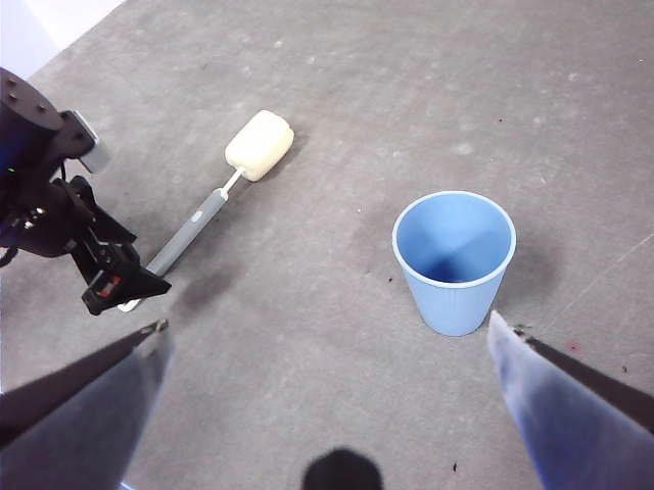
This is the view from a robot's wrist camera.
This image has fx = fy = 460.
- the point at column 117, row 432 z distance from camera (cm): 10.1
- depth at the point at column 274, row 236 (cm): 49.4
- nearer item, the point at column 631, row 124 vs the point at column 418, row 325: point at column 418, row 325
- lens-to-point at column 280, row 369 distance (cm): 40.5
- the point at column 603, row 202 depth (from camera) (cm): 43.1
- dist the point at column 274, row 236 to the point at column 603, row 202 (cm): 32.2
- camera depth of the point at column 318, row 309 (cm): 43.2
